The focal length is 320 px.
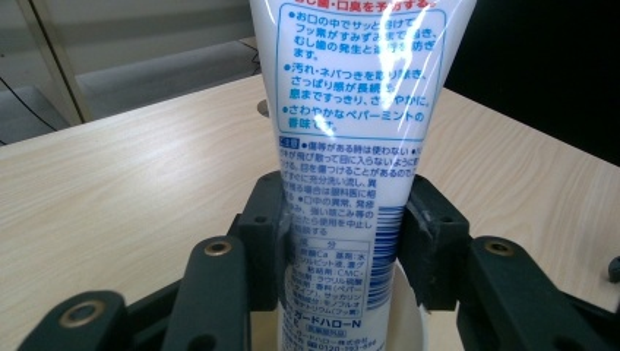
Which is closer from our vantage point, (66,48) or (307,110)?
(307,110)

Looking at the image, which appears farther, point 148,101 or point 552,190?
point 148,101

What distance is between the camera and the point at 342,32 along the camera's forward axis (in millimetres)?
70

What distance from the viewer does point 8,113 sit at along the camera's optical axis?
128.6 cm

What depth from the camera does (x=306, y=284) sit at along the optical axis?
0.084m

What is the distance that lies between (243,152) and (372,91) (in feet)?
0.832

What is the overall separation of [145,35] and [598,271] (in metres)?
1.533

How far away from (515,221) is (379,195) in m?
0.272

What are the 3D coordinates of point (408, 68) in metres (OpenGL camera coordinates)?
(0.022, 0.024, -0.071)

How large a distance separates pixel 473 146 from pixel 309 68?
1.156 ft

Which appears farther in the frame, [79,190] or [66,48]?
[66,48]

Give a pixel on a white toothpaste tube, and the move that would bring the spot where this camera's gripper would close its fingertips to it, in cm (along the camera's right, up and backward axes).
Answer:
[351,145], offset (0.0, 1.4, 4.0)

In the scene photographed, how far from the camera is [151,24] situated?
4.233 feet

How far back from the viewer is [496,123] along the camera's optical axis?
0.419m

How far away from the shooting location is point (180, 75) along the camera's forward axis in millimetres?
1795

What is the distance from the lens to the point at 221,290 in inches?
2.24

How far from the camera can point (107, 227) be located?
0.758ft

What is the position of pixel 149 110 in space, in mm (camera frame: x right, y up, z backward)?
(-176, 72, -346)
